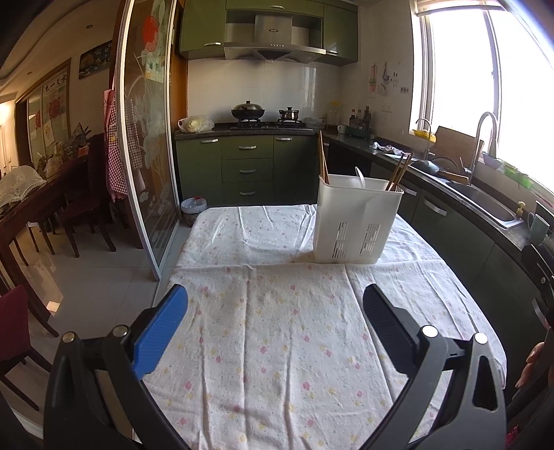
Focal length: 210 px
Q1. Find a white holder and give the pixel.
A1. (356, 221)

Q2. Range to the spot at pixel (229, 51)? No need to be exact. Say it as you would aloud.
A2. One hundred forty-three centimetres.

